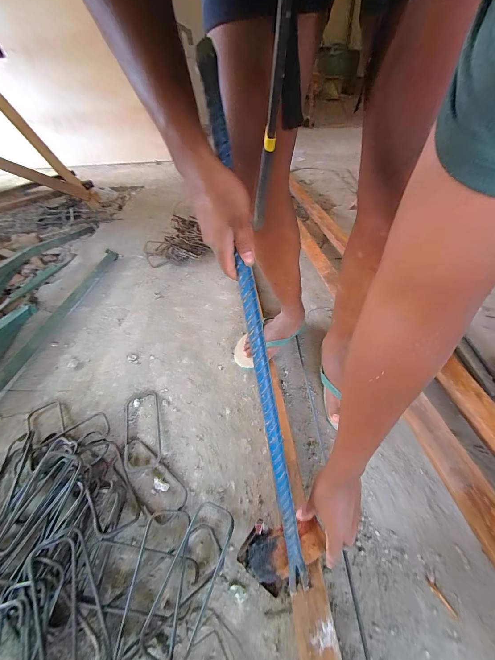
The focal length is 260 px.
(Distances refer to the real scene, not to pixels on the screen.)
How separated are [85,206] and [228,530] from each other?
204.6 centimetres

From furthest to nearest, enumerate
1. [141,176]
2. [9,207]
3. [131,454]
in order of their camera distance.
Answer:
[141,176], [9,207], [131,454]

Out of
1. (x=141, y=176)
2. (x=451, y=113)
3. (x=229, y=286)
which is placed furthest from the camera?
(x=141, y=176)

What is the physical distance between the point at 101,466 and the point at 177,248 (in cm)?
91.3

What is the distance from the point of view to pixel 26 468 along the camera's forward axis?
23.11 inches

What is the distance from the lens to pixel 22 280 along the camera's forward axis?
1.26m

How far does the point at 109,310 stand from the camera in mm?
1005

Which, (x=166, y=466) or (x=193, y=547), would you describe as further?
(x=166, y=466)

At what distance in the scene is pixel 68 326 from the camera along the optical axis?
950mm

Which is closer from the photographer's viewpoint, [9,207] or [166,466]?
[166,466]

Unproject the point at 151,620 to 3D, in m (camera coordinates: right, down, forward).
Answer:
(-0.151, 0.464, 0.421)

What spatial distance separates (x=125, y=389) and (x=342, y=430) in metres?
0.63

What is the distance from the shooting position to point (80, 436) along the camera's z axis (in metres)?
0.66

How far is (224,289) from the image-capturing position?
1.03 metres

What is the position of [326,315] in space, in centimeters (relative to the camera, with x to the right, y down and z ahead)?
(27.5, -5.0, 87.9)

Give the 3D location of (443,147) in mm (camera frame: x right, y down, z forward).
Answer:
(113, -105, 143)

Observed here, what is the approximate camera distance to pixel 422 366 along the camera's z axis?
0.719 feet

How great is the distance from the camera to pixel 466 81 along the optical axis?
12.6cm

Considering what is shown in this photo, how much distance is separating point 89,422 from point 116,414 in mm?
67

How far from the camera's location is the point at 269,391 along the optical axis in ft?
1.21

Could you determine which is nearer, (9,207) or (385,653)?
(385,653)

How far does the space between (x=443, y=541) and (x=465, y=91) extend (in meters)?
0.65

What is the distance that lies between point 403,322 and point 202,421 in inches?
22.25
